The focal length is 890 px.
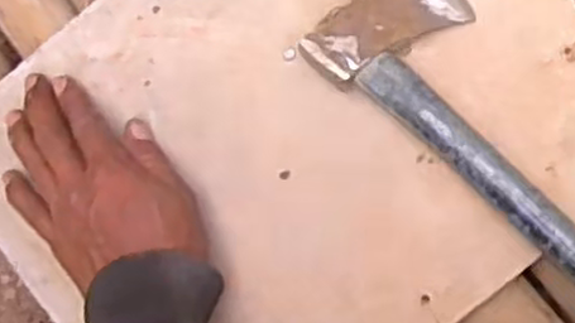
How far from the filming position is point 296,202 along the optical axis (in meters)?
0.54

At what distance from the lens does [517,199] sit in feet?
1.58

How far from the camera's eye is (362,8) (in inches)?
20.23

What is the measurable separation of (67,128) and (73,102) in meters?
0.02

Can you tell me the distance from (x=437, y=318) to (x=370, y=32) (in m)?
0.17

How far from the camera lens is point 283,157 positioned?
1.757 feet

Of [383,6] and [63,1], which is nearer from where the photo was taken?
[383,6]

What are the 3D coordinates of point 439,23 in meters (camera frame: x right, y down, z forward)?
(0.089, -0.081, 0.515)

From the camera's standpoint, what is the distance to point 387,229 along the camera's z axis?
526 millimetres

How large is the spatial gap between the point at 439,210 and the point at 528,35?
0.11m

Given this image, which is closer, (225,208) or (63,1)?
(225,208)

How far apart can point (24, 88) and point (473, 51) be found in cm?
27.9

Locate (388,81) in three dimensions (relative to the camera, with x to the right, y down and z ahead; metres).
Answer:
(0.058, -0.046, 0.503)

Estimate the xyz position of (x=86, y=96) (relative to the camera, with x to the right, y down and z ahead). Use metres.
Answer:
(-0.123, -0.040, 0.563)

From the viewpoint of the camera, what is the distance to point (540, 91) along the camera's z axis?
1.651ft

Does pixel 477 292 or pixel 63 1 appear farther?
pixel 63 1

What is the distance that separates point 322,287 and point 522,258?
11.9cm

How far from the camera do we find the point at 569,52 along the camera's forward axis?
1.636 feet

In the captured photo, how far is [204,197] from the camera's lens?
0.54m

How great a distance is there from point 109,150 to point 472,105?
216 millimetres

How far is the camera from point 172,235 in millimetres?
513
